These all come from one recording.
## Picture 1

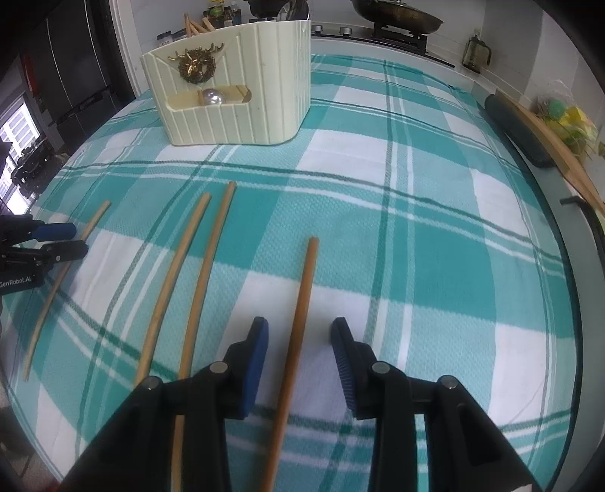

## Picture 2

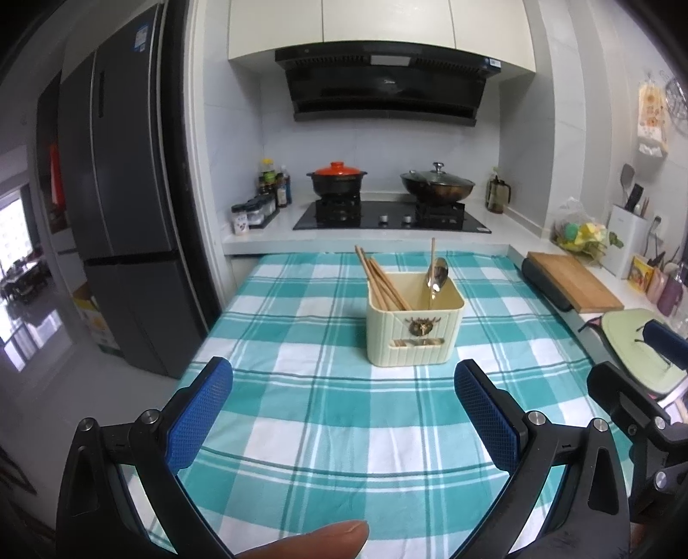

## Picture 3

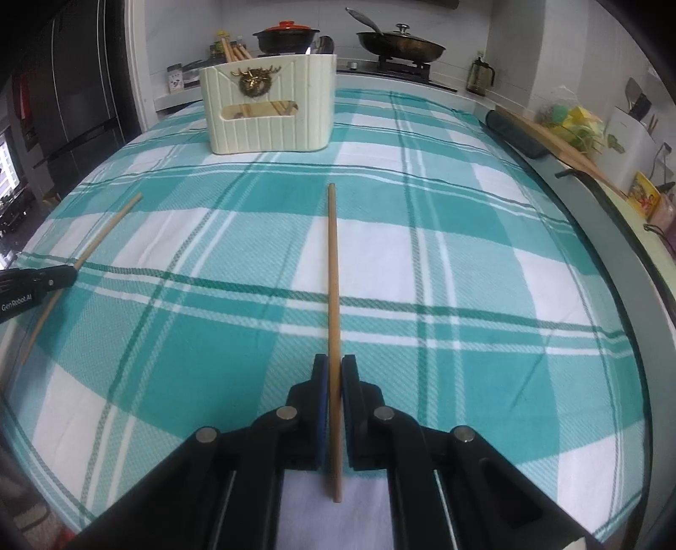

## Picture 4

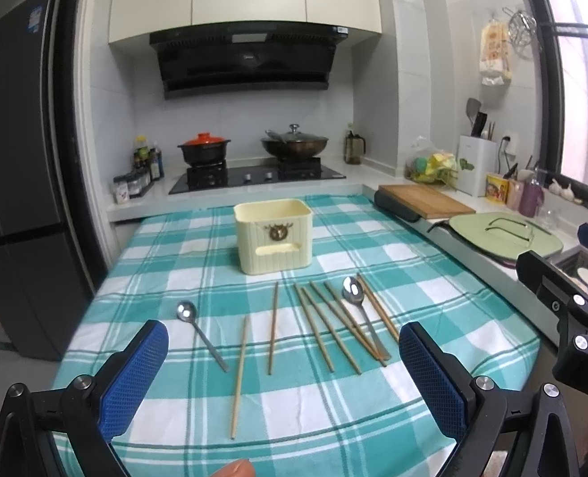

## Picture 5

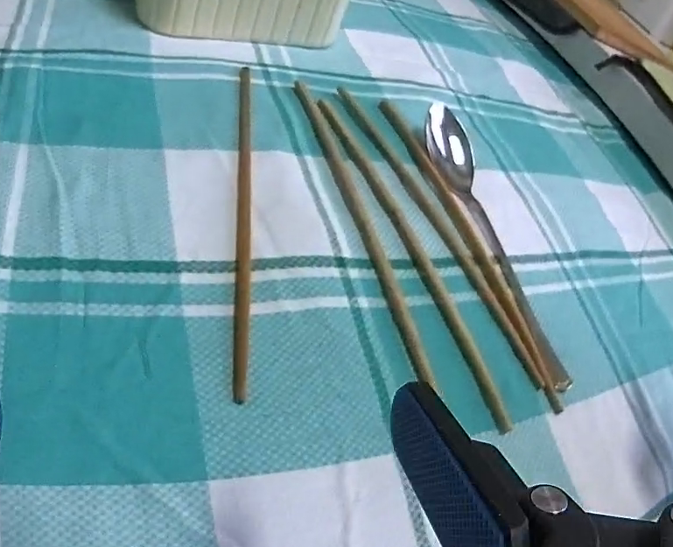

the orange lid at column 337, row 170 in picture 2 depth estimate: 963 mm.
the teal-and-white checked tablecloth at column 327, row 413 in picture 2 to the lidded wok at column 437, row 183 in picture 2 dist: 835 mm.
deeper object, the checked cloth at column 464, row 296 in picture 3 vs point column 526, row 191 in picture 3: Point column 526, row 191 in picture 3.
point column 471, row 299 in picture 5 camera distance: 279 mm.
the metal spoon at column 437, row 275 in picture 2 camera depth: 470 mm.
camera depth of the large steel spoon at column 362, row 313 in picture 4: 455 mm.
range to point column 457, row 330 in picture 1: 116 mm.
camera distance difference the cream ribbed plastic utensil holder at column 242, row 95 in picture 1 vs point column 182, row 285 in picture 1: 21 mm.
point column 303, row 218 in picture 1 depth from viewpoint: 158 mm.
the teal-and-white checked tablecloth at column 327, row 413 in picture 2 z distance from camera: 368 mm.
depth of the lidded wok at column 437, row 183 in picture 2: 868 mm.
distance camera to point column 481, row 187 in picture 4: 925 mm.
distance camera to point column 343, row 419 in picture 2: 358 mm.
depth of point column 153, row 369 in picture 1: 108 mm.
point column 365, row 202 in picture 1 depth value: 165 mm.
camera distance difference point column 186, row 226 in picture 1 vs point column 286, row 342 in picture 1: 37 mm.
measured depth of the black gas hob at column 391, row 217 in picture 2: 1011 mm.
